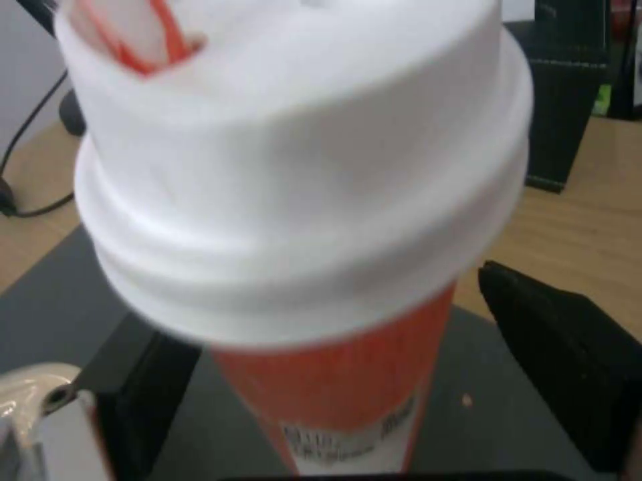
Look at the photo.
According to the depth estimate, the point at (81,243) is 34.9 cm from the camera.
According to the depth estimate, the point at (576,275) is 24.7 cm from the camera.
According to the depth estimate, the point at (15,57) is 74.5 cm from the camera.
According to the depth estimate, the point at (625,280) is 23.9 cm from the camera.
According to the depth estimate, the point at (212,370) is 24.5 cm from the camera.
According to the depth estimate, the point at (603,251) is 25.6 cm from the camera.
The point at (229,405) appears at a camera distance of 22.7 cm.
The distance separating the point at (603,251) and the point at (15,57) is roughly 111.1 cm.
